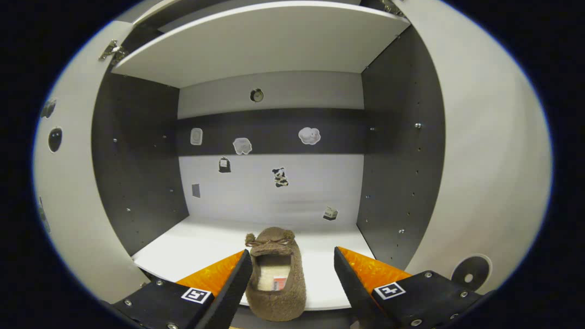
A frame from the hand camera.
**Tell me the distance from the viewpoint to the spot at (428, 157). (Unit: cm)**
16.5 centimeters.

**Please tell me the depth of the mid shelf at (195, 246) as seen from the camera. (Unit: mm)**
322 millimeters.

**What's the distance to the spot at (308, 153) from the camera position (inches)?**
16.5 inches.

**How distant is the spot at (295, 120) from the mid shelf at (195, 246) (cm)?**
42.0 centimeters.

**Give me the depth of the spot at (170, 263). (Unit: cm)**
24.0 centimeters.

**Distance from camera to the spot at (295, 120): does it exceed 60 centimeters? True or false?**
False.

